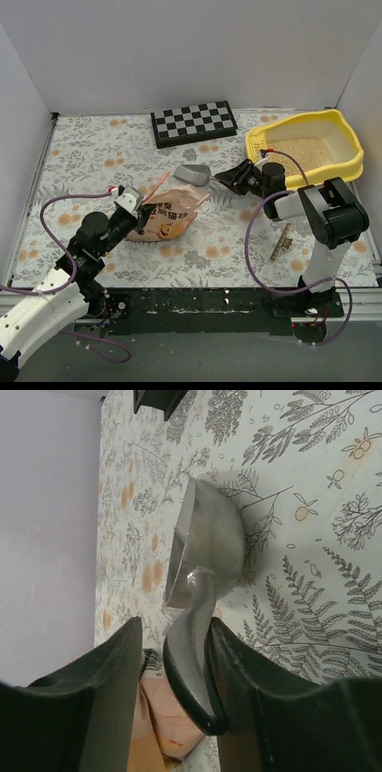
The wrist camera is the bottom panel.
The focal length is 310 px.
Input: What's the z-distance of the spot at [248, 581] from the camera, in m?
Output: roughly 0.219 m
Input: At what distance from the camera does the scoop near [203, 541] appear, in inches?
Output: roughly 7.3 in
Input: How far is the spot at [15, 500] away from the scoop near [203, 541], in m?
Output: roughly 0.678 m
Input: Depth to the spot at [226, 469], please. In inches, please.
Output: roughly 9.7 in
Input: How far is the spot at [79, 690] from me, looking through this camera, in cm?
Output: roughly 6.2 cm
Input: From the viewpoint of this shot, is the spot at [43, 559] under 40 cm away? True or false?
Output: false
